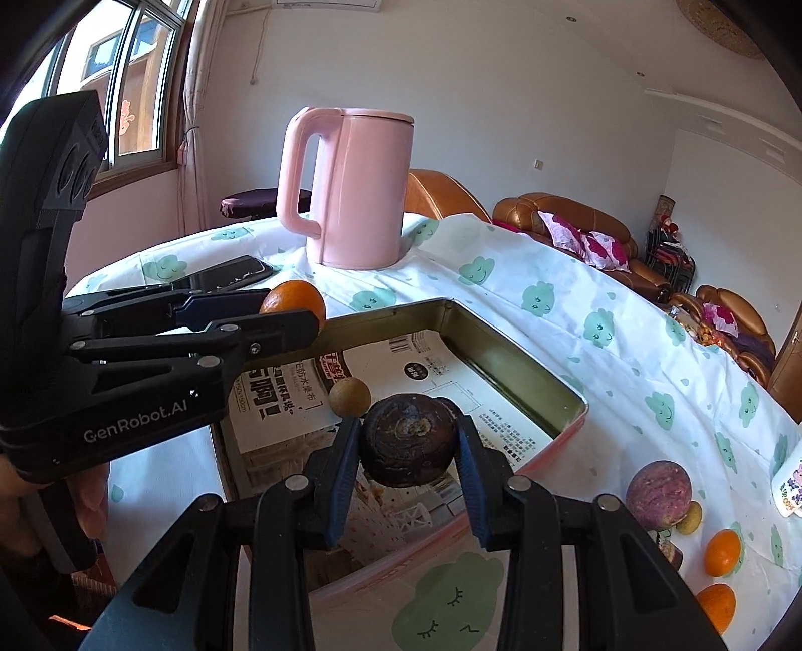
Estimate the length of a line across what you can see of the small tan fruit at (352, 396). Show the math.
Real size ≈ 2.6 cm
Opposite edges: (328, 397), (371, 396)
Size in pixels = √((371 − 328)² + (397 − 396)²) = 43 px
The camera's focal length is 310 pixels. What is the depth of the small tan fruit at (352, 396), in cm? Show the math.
Distance from the camera = focal length × real size / size in pixels = 310 × 2.6 / 43 = 18.7 cm
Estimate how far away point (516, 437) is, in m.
0.194
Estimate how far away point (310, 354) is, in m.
0.208
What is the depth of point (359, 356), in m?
0.230
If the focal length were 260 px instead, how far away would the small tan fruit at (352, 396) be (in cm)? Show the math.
Distance from the camera = focal length × real size / size in pixels = 260 × 2.6 / 43 = 15.7 cm
